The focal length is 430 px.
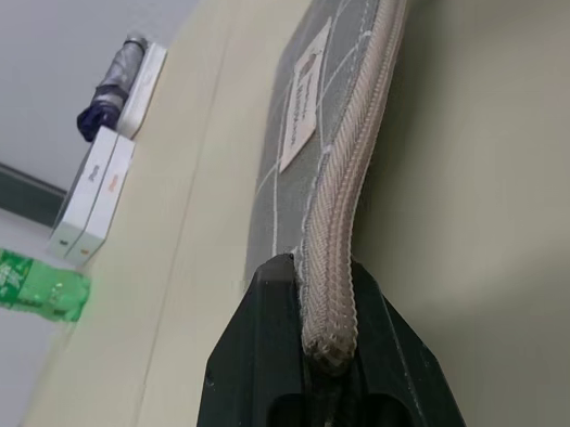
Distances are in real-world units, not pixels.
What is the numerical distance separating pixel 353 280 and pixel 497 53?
98 mm

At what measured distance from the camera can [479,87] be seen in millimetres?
133

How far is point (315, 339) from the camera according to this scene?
0.063 m

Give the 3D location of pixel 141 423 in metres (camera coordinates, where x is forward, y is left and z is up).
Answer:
(0.233, 0.080, -0.118)

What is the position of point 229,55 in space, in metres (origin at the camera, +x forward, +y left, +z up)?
(0.398, 0.051, 0.145)

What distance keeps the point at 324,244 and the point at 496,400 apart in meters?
0.054

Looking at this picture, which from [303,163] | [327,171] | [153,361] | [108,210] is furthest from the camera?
[108,210]

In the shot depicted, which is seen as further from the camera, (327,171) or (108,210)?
(108,210)

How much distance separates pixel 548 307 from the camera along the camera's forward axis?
9.1cm

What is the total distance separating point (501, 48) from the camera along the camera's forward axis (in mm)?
134

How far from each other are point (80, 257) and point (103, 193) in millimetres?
87

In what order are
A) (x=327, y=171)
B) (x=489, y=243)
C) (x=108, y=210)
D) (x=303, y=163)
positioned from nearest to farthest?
1. (x=327, y=171)
2. (x=489, y=243)
3. (x=303, y=163)
4. (x=108, y=210)

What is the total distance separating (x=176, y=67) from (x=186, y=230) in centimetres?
38.6

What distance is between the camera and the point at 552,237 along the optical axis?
98 millimetres

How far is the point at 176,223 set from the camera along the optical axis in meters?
0.325

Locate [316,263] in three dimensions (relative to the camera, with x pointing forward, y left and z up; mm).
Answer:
(73, -5, -9)

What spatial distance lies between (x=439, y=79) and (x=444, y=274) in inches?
2.87

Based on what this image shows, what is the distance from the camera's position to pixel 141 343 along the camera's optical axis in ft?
0.928

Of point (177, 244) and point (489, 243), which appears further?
point (177, 244)

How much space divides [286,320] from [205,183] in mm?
251

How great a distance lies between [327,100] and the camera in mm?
130

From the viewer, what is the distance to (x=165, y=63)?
0.708m

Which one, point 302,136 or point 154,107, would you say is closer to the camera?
point 302,136
